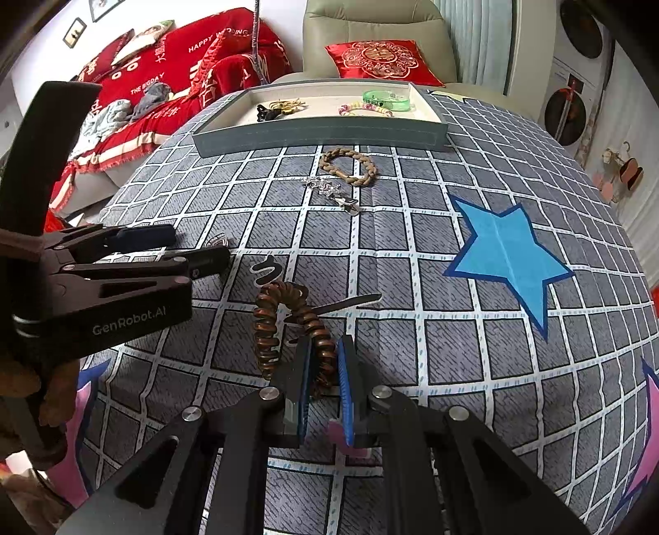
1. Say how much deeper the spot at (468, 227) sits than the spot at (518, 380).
64 millimeters
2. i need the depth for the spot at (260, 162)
238 millimeters
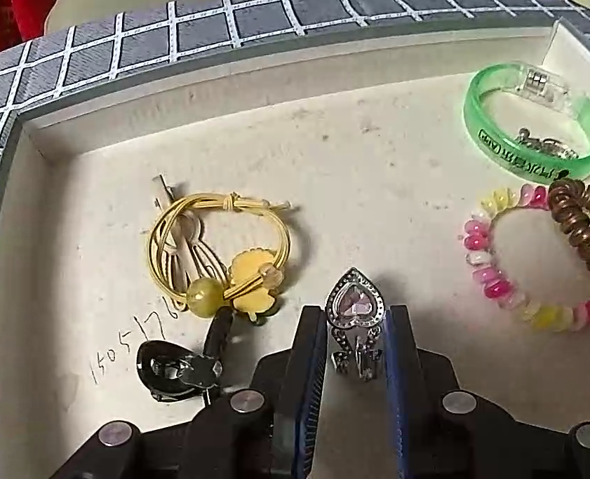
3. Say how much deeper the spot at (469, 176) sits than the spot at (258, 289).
28 millimeters
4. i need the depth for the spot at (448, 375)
90 millimeters
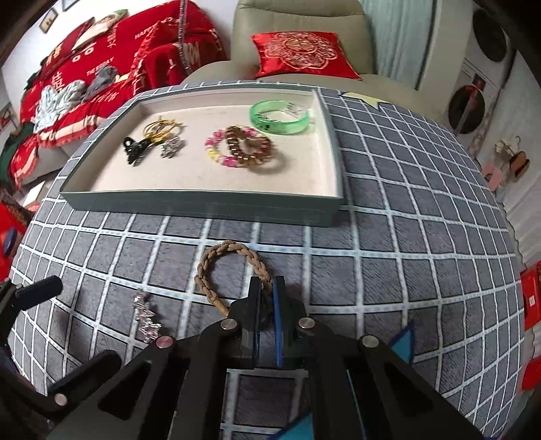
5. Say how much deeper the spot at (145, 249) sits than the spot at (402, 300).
24 millimeters
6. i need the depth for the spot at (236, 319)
85 millimeters
